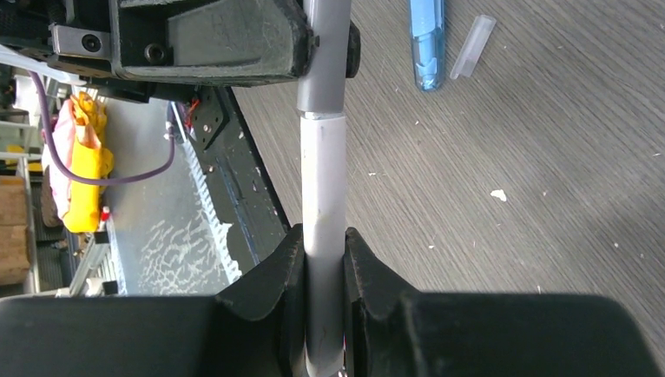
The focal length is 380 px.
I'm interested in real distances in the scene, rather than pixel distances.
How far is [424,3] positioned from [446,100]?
7.1 cm

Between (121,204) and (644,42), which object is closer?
(644,42)

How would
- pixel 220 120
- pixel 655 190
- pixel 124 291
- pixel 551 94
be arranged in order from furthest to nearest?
pixel 124 291 → pixel 220 120 → pixel 551 94 → pixel 655 190

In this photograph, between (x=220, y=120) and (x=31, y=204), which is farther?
(x=31, y=204)

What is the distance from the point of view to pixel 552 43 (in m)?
0.225

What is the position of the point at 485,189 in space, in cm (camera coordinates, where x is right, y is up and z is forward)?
(10.3, -0.1, 25.2)

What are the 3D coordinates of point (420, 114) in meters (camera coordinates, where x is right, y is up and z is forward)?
(0.067, 0.057, 0.287)

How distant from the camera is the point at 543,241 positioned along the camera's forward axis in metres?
0.227

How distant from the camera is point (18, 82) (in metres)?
1.190

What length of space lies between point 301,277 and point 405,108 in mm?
225

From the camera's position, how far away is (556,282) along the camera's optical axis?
0.729 ft

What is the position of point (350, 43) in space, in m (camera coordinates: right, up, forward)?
(0.005, 0.039, 0.100)

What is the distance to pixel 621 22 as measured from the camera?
202mm

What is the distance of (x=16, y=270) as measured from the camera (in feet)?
10.188

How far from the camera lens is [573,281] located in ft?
0.708

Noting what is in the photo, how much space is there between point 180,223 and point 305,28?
0.522 metres

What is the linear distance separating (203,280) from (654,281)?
0.469m

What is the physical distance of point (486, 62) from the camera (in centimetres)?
25.3

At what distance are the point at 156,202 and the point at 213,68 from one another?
57.2 centimetres

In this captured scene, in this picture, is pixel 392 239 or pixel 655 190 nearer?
pixel 655 190

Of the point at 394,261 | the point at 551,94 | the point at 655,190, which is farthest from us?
the point at 394,261

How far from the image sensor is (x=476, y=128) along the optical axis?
257 mm

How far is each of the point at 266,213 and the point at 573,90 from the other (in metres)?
0.303
